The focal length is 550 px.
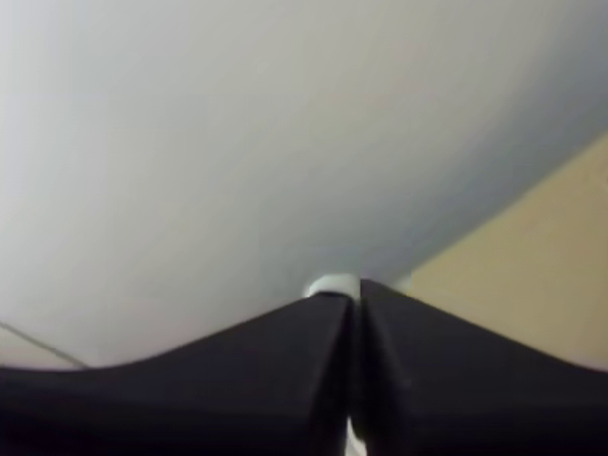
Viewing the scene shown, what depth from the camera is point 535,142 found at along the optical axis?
0.597 m

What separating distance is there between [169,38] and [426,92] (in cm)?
28.7

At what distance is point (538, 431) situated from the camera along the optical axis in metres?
0.038

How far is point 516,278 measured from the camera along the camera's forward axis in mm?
467

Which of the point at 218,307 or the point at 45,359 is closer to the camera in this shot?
the point at 218,307

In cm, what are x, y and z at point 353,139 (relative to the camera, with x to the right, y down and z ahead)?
(5.7, -10.3, 62.9)

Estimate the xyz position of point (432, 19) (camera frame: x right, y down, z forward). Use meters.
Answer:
(0.126, -0.206, 0.503)

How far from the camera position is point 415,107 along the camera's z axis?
0.585 meters

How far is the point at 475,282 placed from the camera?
1.681 ft

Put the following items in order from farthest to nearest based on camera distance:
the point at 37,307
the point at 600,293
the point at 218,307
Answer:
the point at 37,307 → the point at 218,307 → the point at 600,293

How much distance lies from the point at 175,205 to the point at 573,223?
1.709 feet

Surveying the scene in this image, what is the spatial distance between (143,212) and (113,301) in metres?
0.282

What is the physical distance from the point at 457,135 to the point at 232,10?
0.952ft

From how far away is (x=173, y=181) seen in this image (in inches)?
28.13

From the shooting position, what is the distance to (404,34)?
0.520 meters

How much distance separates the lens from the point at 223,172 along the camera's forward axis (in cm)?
69.2

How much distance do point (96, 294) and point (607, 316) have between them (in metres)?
0.860

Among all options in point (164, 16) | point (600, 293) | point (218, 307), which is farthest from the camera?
point (218, 307)

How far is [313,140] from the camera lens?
636 mm

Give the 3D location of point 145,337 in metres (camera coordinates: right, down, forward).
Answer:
(-0.320, 0.225, 1.054)

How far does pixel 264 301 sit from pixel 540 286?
537mm

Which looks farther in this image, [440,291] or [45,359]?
[45,359]

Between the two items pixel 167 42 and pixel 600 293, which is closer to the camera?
pixel 600 293
